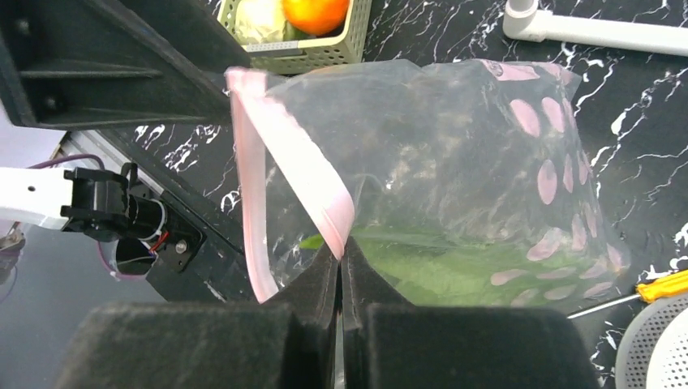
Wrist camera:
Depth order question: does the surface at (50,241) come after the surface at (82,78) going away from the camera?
yes

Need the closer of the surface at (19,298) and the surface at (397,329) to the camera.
surface at (397,329)

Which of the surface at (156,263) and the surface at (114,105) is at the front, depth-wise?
surface at (114,105)

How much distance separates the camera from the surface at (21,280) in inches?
25.1

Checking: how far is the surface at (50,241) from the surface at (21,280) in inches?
3.5

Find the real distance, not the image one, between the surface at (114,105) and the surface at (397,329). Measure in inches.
6.3

